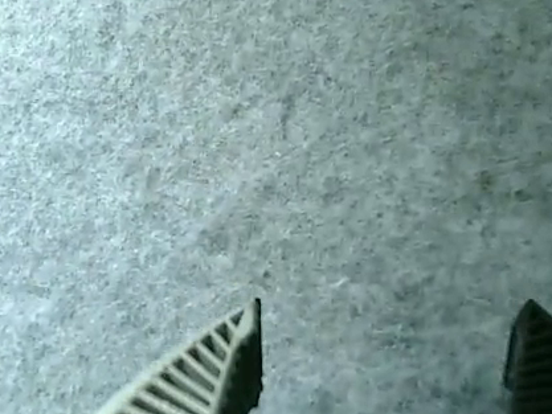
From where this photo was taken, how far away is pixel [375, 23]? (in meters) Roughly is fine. Around 0.19 m.
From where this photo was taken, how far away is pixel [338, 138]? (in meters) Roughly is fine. Around 0.18 m.
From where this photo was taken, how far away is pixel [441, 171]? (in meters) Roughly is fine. Around 0.17 m.
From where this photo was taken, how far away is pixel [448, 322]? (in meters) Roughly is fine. Around 0.15 m.
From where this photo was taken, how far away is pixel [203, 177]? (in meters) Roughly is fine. Around 0.20 m.
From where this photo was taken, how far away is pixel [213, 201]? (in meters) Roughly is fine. Around 0.19 m.
